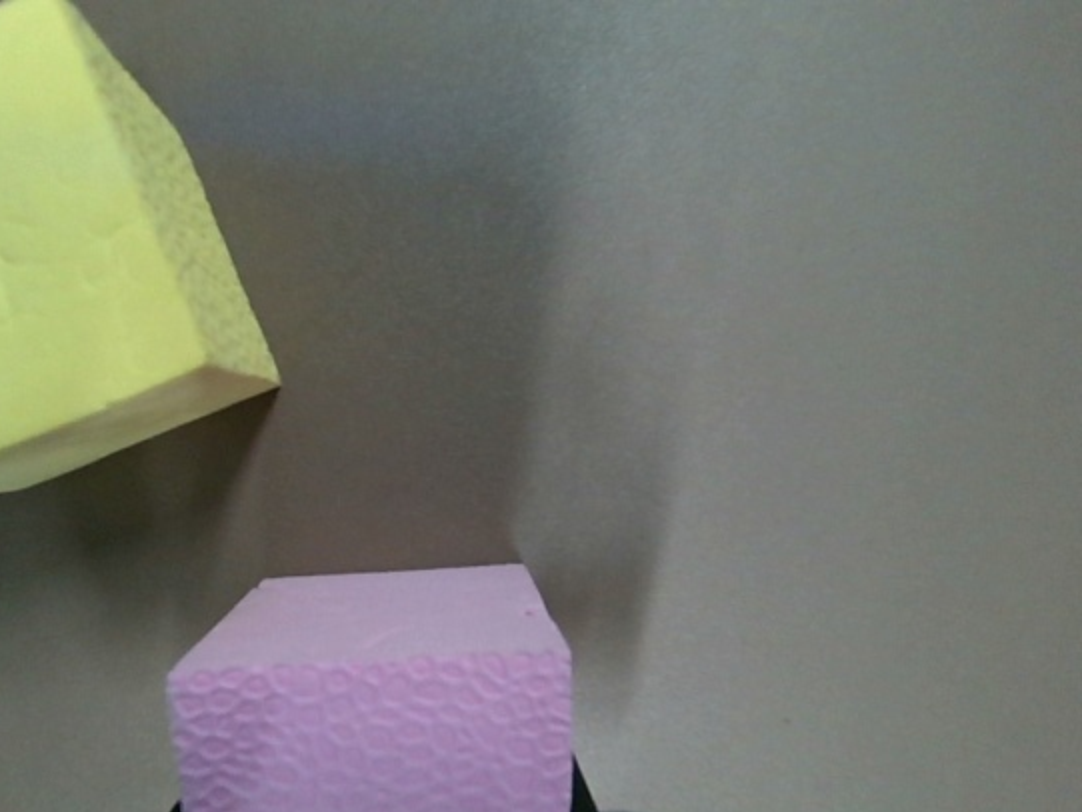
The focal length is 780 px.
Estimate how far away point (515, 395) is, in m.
0.174
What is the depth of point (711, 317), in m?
0.174
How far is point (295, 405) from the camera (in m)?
0.173
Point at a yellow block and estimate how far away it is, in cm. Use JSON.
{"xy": [27, 305], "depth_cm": 11.1}
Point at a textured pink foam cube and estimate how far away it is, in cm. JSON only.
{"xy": [373, 721], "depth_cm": 11.4}
